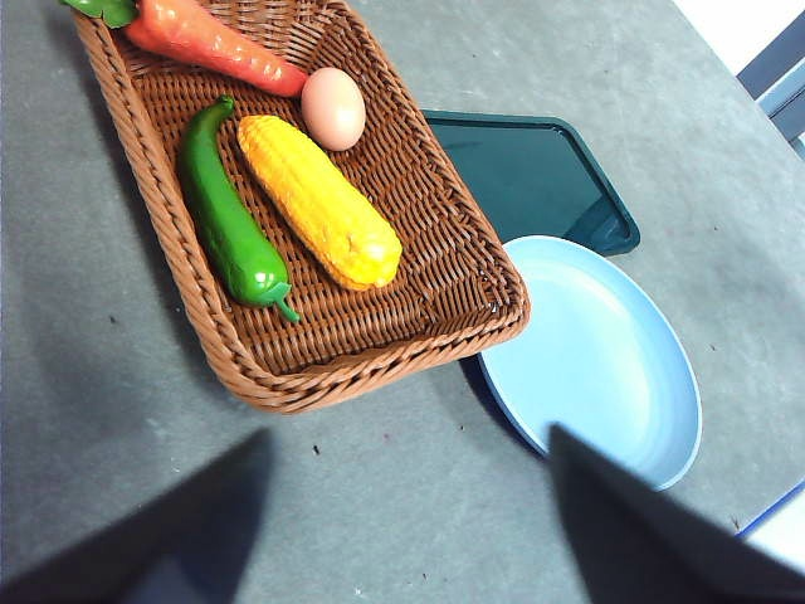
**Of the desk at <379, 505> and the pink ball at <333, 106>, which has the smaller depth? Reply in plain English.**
Comparing the desk at <379, 505> with the pink ball at <333, 106>, the nearer to the camera is the desk.

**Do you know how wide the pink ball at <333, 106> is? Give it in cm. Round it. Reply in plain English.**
Edge to edge, the pink ball at <333, 106> spans 4cm.

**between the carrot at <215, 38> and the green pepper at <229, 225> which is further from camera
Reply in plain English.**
Comparing the green pepper at <229, 225> and the carrot at <215, 38>, the more distant object is the carrot.

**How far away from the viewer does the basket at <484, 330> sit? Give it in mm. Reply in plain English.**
Relative to the camera, the basket at <484, 330> sits at a depth of 321mm.

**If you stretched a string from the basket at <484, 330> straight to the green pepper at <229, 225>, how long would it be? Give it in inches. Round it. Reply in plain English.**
Between the basket at <484, 330> and the green pepper at <229, 225>, the distance is 6in.

